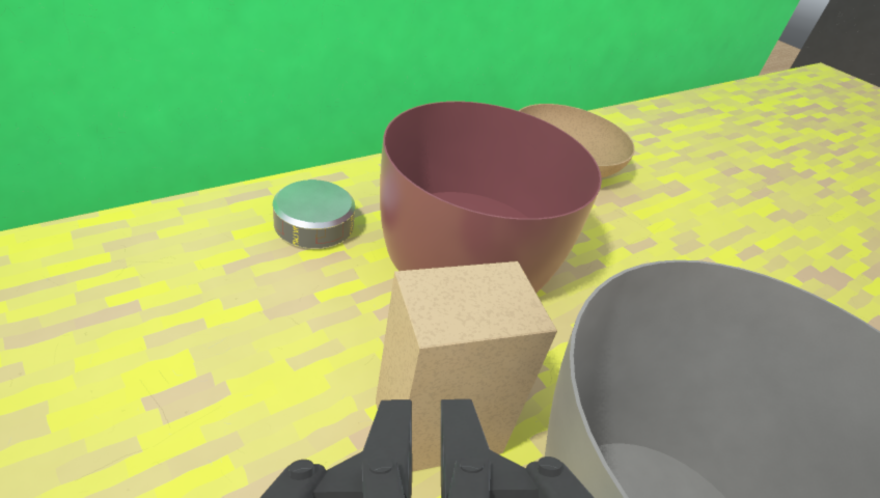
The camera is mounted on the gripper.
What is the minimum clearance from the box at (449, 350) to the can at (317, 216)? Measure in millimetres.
About 189mm

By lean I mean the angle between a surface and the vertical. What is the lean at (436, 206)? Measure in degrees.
About 0°

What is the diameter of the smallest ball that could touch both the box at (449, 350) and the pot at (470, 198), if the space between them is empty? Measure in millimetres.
About 80mm

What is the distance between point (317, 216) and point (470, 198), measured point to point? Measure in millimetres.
About 202mm

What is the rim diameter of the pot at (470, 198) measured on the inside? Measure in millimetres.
About 212mm

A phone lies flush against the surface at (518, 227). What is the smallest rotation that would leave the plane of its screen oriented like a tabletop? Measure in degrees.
About 90°

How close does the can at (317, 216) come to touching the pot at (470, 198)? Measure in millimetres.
About 28mm

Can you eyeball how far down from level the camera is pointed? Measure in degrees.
About 39°

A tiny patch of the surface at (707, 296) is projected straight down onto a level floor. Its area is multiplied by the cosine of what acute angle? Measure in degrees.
About 83°

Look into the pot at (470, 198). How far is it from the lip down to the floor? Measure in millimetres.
About 114mm

